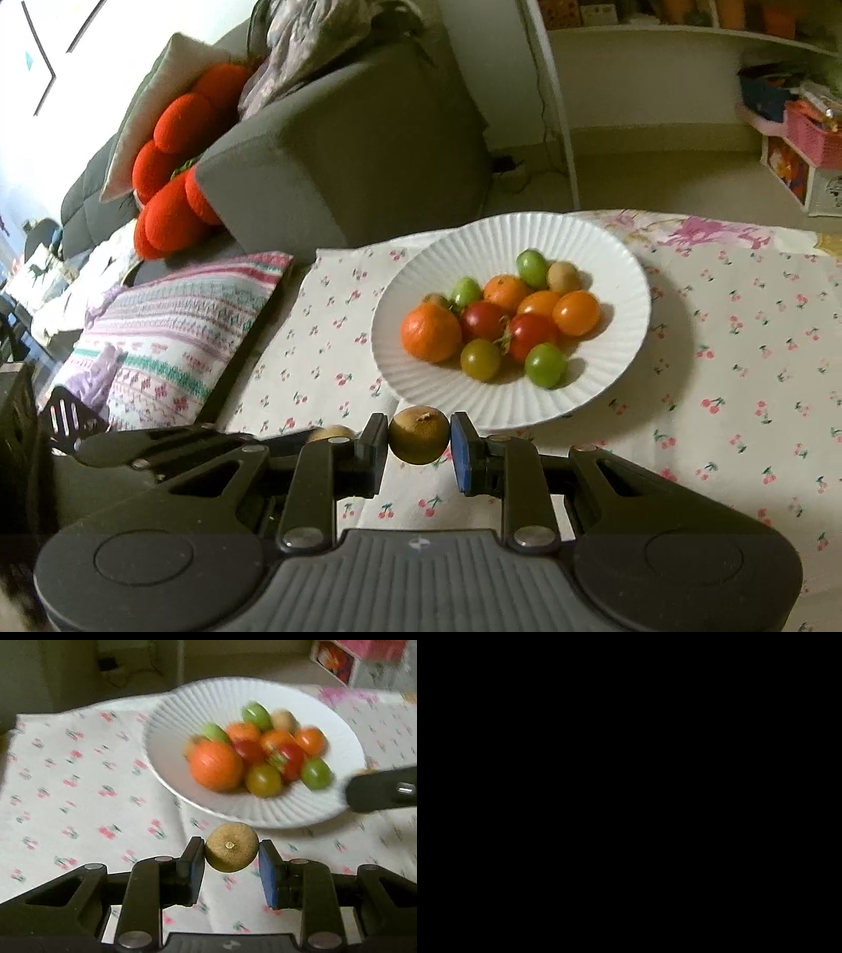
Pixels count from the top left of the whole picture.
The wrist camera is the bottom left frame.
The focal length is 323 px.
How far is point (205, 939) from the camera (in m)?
0.061
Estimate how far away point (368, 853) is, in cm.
26.4
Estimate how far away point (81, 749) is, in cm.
31.9
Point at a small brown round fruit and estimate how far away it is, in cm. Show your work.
Position in the image: (232, 851)
Opposite edges: (231, 822), (231, 872)
Size in the image = 872 − 822 = 50 px
Physical size ≈ 2.4 cm
Depth = focal length × physical size ÷ size in the image = 323 × 2.4 ÷ 50 = 15.5 cm
